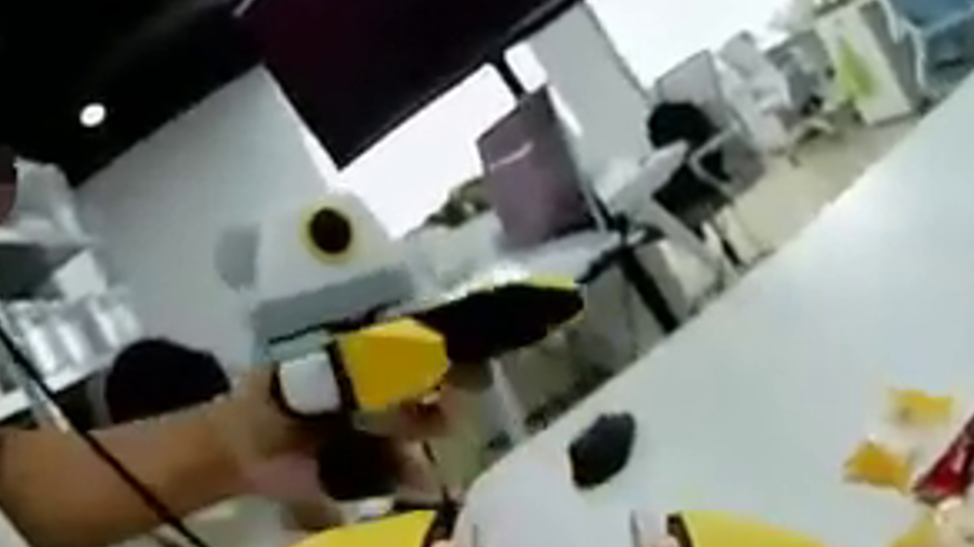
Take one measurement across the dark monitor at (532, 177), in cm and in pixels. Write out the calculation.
Actual size ≈ 20.7 cm
Endpoints: (509, 115), (554, 237)
Apparent size = √((554 − 509)² + (237 − 115)²) = 130 px
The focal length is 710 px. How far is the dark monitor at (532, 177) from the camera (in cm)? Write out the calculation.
Distance from the camera = focal length × actual size / apparent size = 710 × 20.7 / 130 = 113.1 cm
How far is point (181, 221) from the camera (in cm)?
425.7
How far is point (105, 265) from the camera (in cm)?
311.5
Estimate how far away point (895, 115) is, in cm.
382.1
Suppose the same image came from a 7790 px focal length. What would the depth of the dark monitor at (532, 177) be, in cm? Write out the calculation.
Distance from the camera = focal length × actual size / apparent size = 7790 × 20.7 / 130 = 1240.4 cm
